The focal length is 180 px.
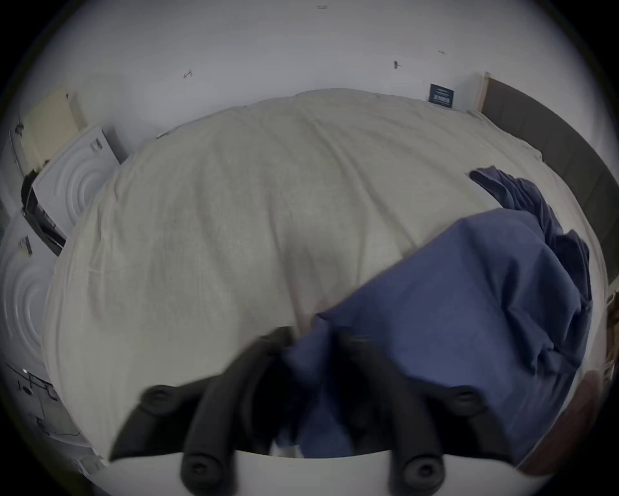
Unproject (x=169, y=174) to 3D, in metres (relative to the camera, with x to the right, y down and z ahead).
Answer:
(-0.272, -0.143, 0.268)

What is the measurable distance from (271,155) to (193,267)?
7.28 inches

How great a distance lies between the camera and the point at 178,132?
0.516 m

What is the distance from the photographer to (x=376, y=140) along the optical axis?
254 mm

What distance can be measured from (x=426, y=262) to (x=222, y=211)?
0.699 ft

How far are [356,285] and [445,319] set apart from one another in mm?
96

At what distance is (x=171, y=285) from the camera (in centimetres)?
13.7

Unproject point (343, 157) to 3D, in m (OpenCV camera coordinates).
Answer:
(0.045, -0.121, 0.222)

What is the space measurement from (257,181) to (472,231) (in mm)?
259

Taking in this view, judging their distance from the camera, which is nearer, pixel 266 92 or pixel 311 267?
pixel 311 267

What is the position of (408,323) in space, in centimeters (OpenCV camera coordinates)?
(8.1, 6.1, 13.0)

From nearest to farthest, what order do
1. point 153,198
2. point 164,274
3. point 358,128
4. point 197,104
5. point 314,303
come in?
point 314,303, point 164,274, point 153,198, point 358,128, point 197,104

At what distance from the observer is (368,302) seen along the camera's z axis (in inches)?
5.63

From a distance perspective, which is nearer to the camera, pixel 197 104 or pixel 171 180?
pixel 171 180

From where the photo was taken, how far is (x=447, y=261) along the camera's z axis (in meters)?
0.154

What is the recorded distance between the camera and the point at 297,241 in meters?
0.150

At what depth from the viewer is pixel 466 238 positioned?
0.527 feet

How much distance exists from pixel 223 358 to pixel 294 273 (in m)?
0.082

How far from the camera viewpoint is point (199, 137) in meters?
0.378

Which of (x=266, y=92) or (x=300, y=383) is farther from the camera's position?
(x=266, y=92)

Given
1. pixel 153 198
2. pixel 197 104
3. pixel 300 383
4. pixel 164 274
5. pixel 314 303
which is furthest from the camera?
pixel 197 104

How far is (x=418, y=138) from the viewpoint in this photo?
0.272 m

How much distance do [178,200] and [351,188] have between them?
227mm
